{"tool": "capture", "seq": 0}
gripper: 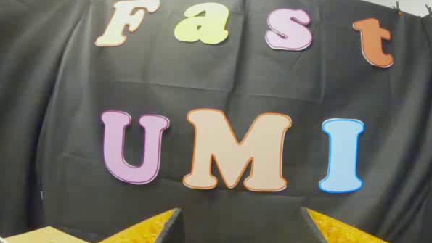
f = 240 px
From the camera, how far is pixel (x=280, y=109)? Depth: 0.845 meters.
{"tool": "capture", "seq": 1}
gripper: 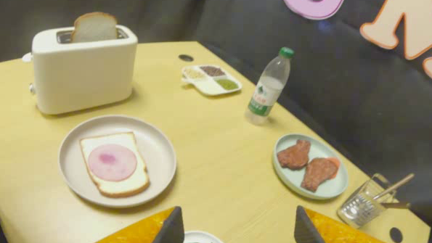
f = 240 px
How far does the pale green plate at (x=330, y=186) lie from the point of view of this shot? Estimated at 0.484 meters.
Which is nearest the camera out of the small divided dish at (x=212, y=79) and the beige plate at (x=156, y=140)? The beige plate is the nearer one.
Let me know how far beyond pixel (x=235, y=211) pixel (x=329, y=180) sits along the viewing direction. Roughly 0.108 meters.
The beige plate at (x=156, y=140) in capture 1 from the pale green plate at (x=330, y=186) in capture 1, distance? Somewhere around 0.402 meters.
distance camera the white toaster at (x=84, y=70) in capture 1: 0.400 meters.
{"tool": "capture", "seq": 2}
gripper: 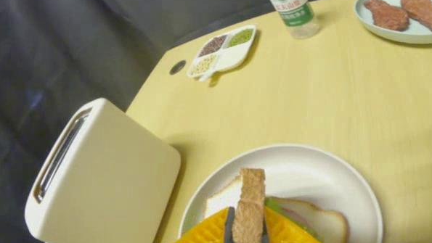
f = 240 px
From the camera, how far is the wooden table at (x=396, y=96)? It's about 0.224 meters away.
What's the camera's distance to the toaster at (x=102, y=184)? The camera is 0.240 meters from the toaster at (x=102, y=184).
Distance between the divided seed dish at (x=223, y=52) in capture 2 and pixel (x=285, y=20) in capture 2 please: approx 0.161 meters
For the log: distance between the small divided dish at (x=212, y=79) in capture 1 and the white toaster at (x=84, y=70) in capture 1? Just about 0.408 meters.
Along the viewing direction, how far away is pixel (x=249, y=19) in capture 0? Roughly 0.929 meters from the viewpoint.
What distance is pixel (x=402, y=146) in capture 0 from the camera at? Roughly 0.718 meters from the viewpoint.
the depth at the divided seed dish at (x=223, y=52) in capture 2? 0.497 meters or so.
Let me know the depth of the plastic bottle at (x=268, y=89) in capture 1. It's 0.555 meters away.
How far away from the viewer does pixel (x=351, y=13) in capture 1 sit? Its depth is about 0.567 meters.
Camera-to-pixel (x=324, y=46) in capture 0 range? About 0.860 meters from the camera.
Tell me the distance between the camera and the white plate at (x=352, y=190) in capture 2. Its depth is about 0.185 meters.
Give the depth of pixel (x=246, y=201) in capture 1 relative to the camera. It's roughly 0.420 meters from the lens.
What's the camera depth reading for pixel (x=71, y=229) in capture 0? It's about 0.797 meters away.
